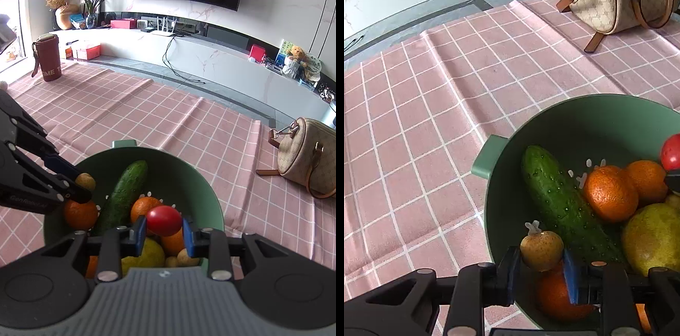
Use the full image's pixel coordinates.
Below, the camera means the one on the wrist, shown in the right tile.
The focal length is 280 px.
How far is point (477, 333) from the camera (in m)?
0.060
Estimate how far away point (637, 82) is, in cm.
33.1
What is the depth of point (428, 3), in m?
1.164
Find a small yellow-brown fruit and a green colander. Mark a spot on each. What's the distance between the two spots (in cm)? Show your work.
Small yellow-brown fruit: pixel (542, 250), depth ≈ 14.5 cm
Green colander: pixel (602, 112), depth ≈ 22.1 cm
Difference across the image ≈ 10.7 cm
Depth difference = 22.1 - 14.5 = 7.6 cm
Total distance = sqrt(difference across the image^2 + depth difference^2) = sqrt(10.7^2 + 7.6^2) = 13.1 cm
